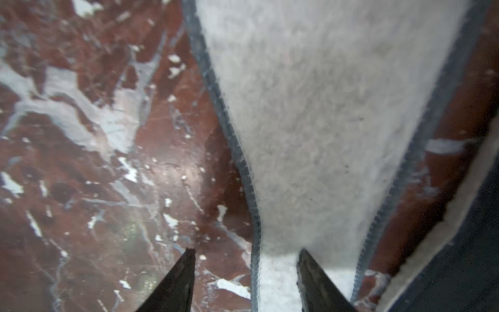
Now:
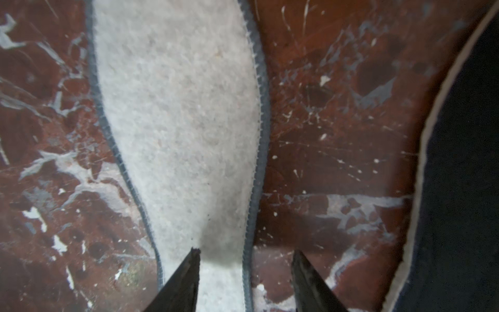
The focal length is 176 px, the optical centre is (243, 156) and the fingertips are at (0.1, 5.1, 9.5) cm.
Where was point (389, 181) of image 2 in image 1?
[455, 116]
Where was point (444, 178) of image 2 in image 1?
out of view
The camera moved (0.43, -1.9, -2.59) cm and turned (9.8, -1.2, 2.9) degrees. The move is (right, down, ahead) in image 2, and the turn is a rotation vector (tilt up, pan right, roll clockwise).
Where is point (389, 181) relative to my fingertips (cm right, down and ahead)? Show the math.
Match in image 1: (455, 116)
Lens distortion: small
With the camera's turn undone = (455, 116) rotated by (-9.8, 1.2, -2.9) degrees = (456, 136)
Disparity in x = 456 − 389 = 67 px
Pixels from centre = 456 − 243 = 213 px
Depth = (focal length × move right − pixels from centre × move ahead) ÷ disparity = (176 × 0.43 − 213 × (-2.59)) ÷ 67 = (75.68 − (-551.67)) ÷ 67 = 627.35 ÷ 67 = 9.4 cm
Right of the camera = (x − centre x) × depth ÷ focal length = (389 − 243) × 9.4 ÷ 176 = 7.8 cm
Down from the camera = (y − centre y) × depth ÷ focal length = (181 − 156) × 9.4 ÷ 176 = 1.3 cm
Offset = (right, down, depth) − fingertips = (7.8, 1.3, 9.4) − (0.1, 5.1, 9.5) = (7.7, -3.8, -0.1) cm
Would the fingertips close on that exact spot? no
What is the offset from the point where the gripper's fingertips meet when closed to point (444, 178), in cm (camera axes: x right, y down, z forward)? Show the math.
Match in image 1: out of view, so can't triangulate
Depth ≈ 8.3 cm
Right of the camera = (x − centre x) × depth ÷ focal length = (444 − 243) × 8.3 ÷ 176 = 9.5 cm
Down from the camera = (y − centre y) × depth ÷ focal length = (178 − 156) × 8.3 ÷ 176 = 1.0 cm
Offset = (right, down, depth) − fingertips = (9.5, 1.0, 8.3) − (0.1, 5.1, 9.5) = (9.4, -4.1, -1.2) cm
Would the fingertips close on that exact spot? no
